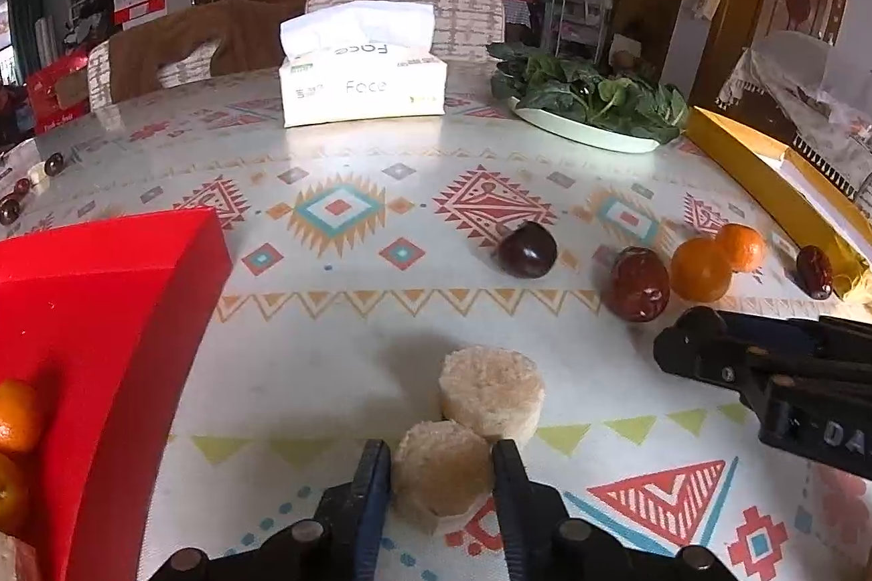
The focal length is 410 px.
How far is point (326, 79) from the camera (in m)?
0.266
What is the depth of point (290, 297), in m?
0.172
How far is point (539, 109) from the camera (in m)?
0.308
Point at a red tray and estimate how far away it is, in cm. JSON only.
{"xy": [92, 312], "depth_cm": 15.3}
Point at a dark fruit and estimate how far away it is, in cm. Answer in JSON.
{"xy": [527, 251], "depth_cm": 17.5}
